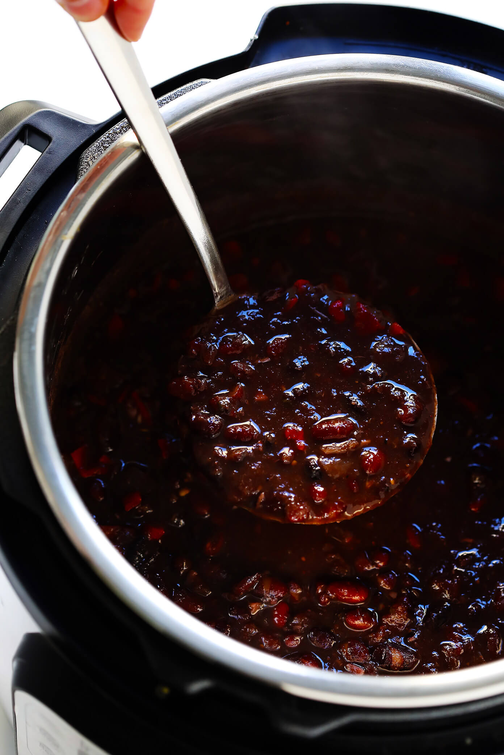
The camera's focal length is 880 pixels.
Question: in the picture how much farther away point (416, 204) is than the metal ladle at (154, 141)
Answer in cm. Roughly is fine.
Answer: 8 centimetres

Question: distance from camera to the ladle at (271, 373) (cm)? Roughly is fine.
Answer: 36 centimetres

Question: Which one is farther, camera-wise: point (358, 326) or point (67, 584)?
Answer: point (358, 326)

